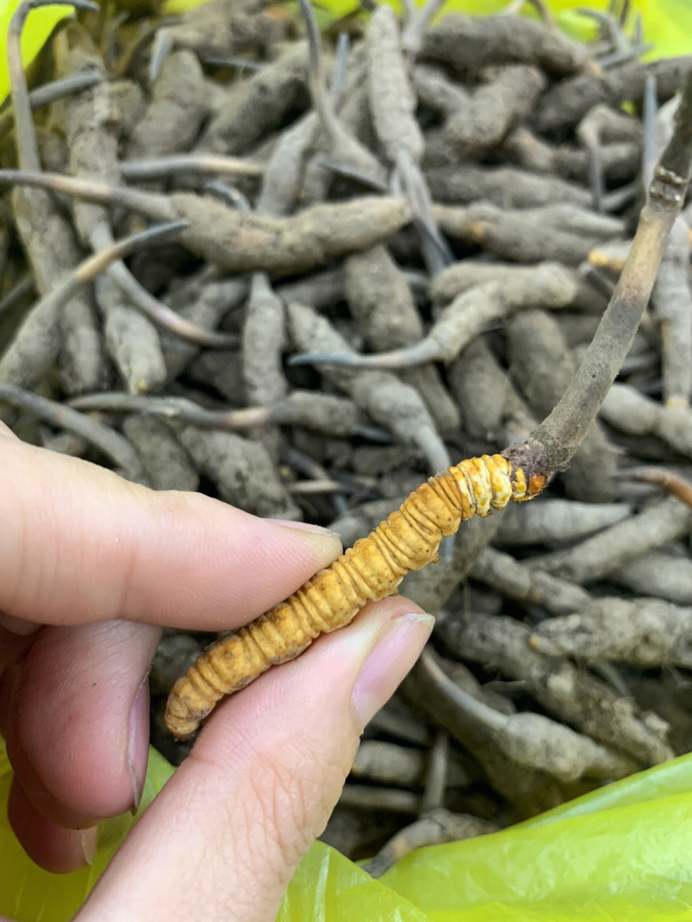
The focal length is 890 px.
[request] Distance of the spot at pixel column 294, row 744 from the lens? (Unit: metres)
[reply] roughly 0.084 metres
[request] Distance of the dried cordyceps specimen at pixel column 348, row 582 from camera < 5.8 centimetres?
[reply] no
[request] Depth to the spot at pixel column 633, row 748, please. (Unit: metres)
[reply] roughly 0.127 metres
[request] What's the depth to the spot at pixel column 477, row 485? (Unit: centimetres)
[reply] roughly 8.4 centimetres
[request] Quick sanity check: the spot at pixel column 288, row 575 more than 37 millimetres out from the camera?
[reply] yes
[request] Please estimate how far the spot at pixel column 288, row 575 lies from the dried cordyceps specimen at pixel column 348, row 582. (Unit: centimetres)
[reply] roughly 0.8 centimetres
